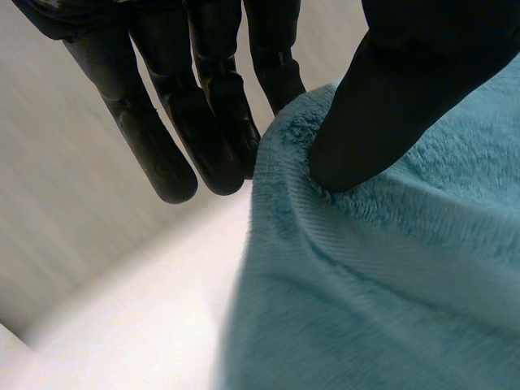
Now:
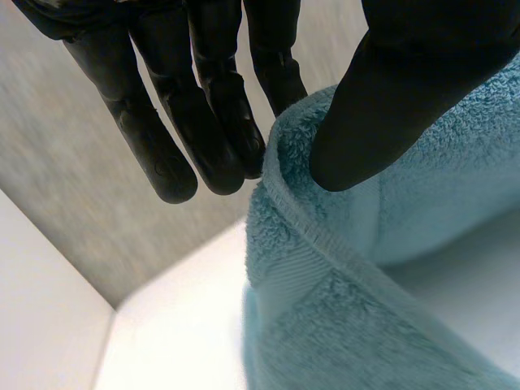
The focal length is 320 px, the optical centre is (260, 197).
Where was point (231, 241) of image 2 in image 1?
[175, 244]
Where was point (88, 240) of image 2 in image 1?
out of view
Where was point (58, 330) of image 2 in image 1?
out of view
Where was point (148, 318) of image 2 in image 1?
[53, 355]
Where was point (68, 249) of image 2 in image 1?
out of view
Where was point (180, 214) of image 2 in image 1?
[108, 211]
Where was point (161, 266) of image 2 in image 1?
[84, 279]
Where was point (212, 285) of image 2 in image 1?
[143, 305]
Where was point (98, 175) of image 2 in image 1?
out of view
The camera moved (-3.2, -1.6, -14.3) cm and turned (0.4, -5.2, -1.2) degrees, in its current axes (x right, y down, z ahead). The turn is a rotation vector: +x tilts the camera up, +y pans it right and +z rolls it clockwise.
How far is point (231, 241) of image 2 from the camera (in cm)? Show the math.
Match in image 1: (175, 244)
Lens distortion: small
Corrected for the turn = (175, 244) rotated by (-0.4, 5.2, 1.2) degrees = (204, 244)
Disparity in x = 204 - 231 = -27 px
Pixels from centre = 204 - 260 = -56 px
Depth = (focal length * move right - pixels from centre * move ahead) / disparity = (320 * (-3.2) - (-56) * (-14.3)) / (-27) = (-1024 - 800.8) / (-27) = -1824.8 / (-27) = 67.6 cm
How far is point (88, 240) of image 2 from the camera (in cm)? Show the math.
Match in image 1: out of view, so can't triangulate
Estimated depth: about 65.9 cm
